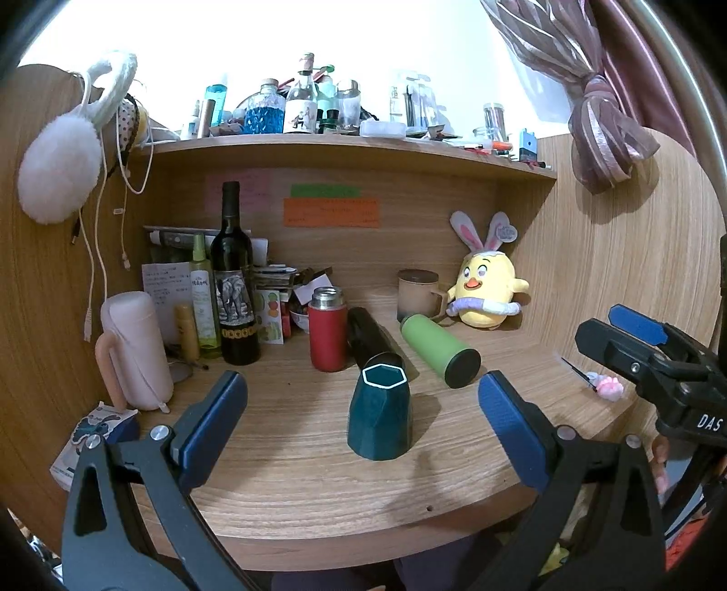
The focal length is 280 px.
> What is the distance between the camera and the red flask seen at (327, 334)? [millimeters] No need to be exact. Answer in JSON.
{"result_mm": 410}
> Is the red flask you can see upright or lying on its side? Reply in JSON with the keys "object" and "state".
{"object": "red flask", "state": "upright"}
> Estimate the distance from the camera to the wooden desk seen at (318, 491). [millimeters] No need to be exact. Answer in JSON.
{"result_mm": 213}
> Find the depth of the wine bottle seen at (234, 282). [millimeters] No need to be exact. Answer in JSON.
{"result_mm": 387}
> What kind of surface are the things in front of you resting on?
They are on a light wood-grain desktop with a curved front edge.
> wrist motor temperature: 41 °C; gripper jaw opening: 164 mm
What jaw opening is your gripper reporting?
164 mm
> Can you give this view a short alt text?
Robot gripper facing a cluttered wooden desk
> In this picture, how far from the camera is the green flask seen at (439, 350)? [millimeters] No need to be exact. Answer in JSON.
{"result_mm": 401}
